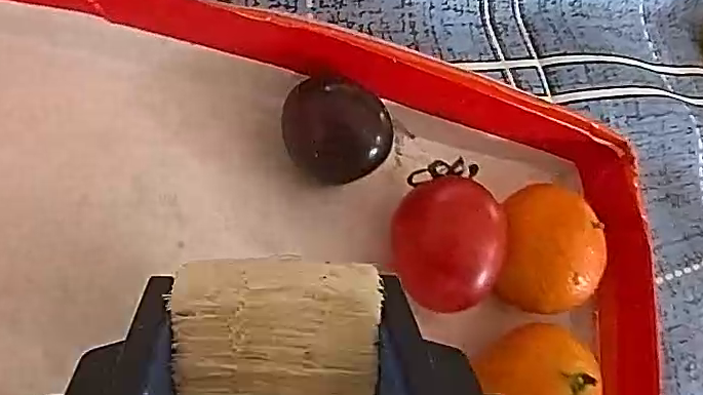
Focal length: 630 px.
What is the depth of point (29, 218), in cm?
13.3
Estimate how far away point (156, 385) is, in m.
0.094
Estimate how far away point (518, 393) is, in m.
0.132
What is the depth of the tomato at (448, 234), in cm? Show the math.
Physical size ≈ 3.3 cm
Endpoints: (448, 174), (448, 312)
Size in pixels = 312 − 174 = 138 px
Distance from the camera = focal length × physical size / size in pixels = 630 × 3.3 / 138 = 15.1 cm
